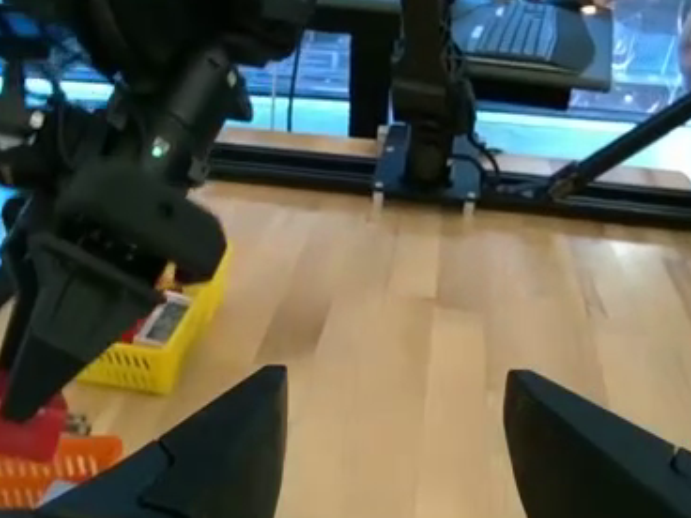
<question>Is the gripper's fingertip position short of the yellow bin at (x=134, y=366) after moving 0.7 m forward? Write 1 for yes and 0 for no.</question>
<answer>0</answer>
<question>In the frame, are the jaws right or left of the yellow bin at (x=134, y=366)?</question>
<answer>right</answer>
